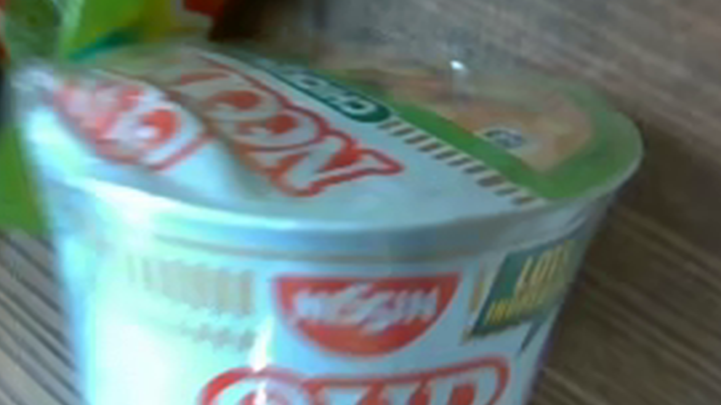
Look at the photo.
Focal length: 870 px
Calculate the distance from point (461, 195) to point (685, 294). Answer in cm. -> about 7.8 cm
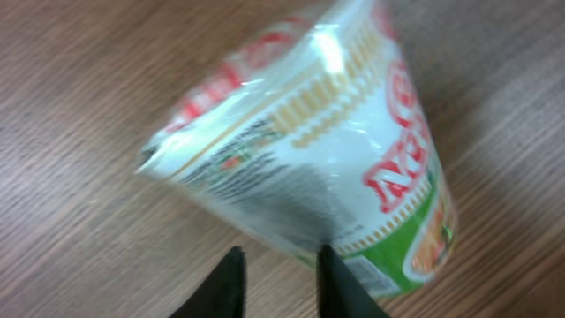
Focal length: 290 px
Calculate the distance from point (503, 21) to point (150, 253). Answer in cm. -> about 24.4 cm
